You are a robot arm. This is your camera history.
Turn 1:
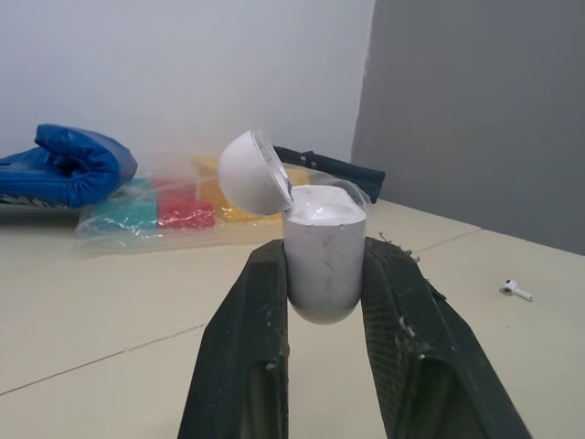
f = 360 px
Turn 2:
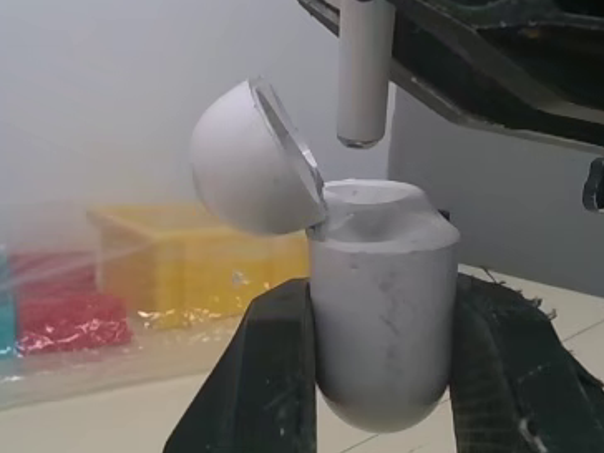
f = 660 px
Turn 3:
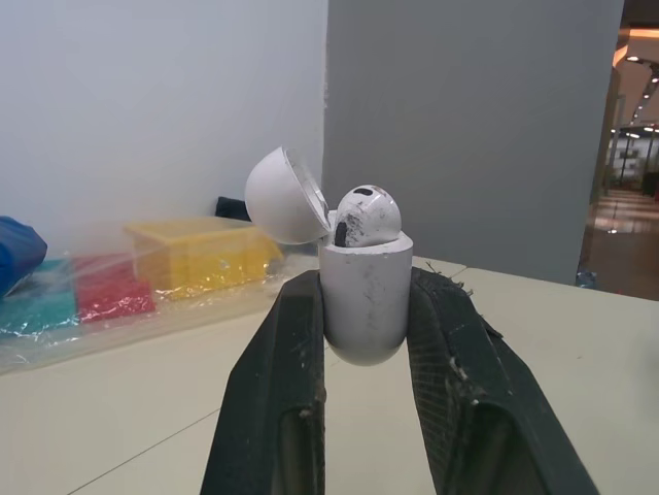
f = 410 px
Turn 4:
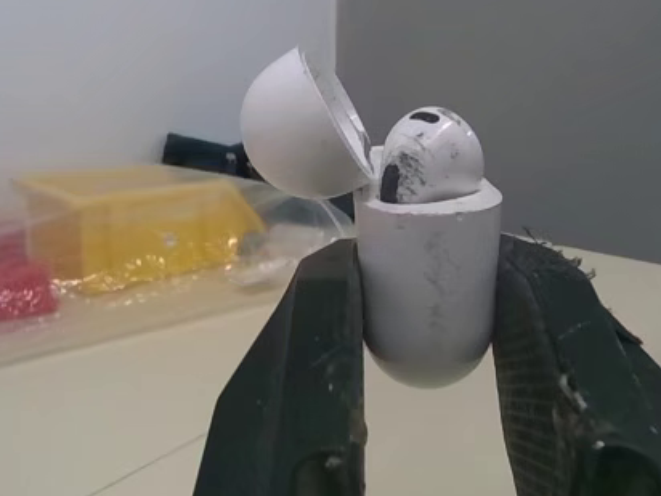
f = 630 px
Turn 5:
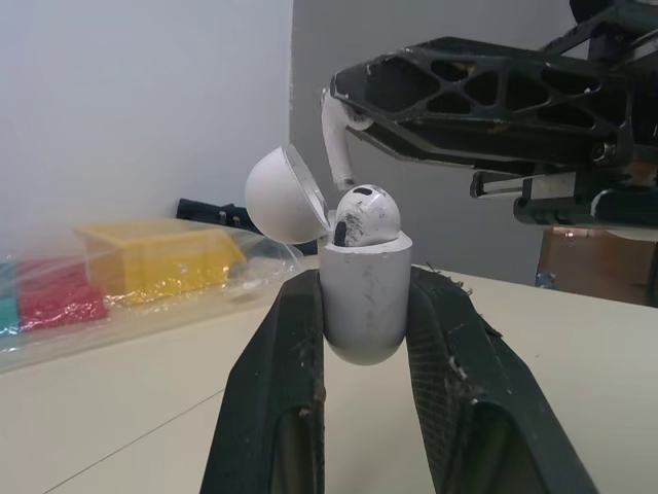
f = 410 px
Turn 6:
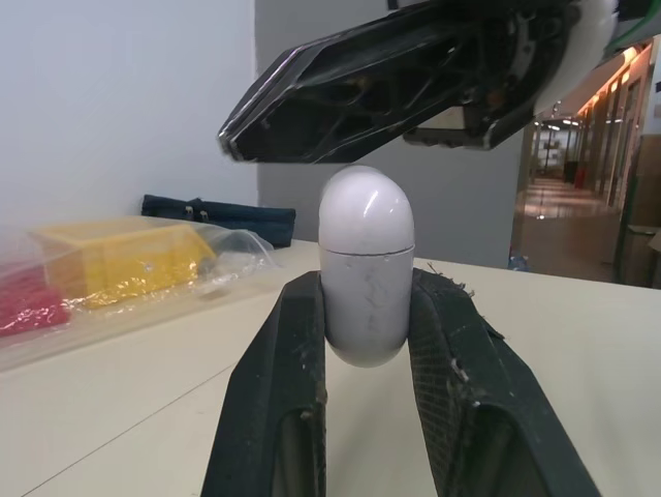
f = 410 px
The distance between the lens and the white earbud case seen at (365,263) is 3.2 in.
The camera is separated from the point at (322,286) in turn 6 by 3.5 in.
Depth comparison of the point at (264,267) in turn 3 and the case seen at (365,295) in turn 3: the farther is the point at (264,267) in turn 3.
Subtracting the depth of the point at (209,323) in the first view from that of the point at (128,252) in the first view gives 11.0 in.
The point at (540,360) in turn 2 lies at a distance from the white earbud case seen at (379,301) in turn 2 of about 0.8 in.
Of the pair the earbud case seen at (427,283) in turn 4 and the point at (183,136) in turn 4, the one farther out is the point at (183,136) in turn 4.
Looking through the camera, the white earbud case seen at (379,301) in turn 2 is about 3.1 in away.
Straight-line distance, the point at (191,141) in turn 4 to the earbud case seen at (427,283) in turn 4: 24.2 in.
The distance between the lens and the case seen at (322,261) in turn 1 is 3.2 in.
